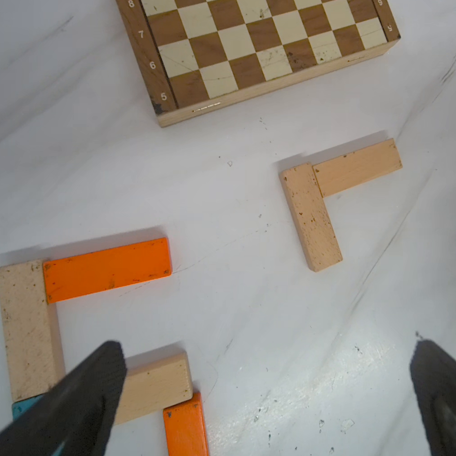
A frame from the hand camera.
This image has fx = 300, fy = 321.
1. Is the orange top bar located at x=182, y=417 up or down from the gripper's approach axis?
Down
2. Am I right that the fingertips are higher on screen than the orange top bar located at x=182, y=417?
Yes
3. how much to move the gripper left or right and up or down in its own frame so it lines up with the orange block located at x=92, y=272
Left 13.6 centimeters / down 7.0 centimeters
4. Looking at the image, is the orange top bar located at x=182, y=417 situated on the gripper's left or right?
Left
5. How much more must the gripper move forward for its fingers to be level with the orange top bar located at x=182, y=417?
7.1 centimeters
